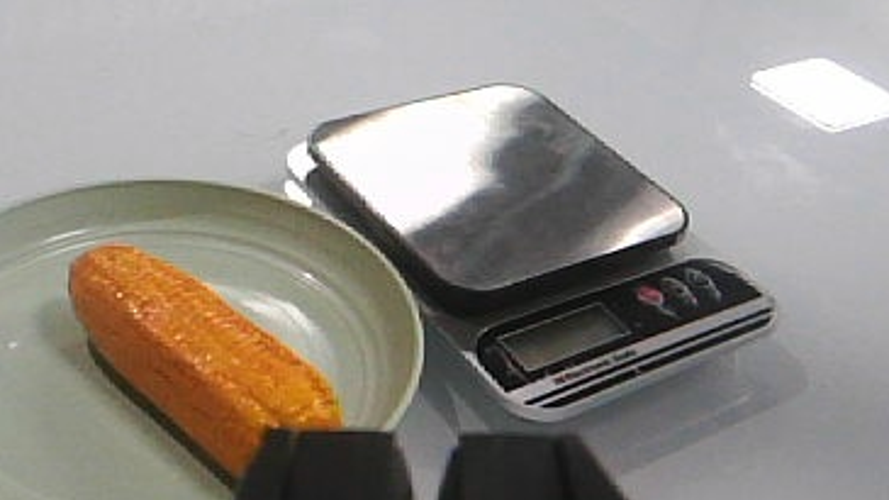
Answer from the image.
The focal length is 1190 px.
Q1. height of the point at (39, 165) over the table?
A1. about 0.0 cm

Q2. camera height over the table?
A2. about 32.9 cm

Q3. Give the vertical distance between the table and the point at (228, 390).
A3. about 4.6 cm

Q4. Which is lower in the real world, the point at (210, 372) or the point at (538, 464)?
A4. the point at (210, 372)

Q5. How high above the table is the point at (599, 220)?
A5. about 3.8 cm

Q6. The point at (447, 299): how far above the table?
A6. about 3.1 cm

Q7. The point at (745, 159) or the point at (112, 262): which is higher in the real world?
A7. the point at (112, 262)

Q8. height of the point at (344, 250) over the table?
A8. about 2.7 cm

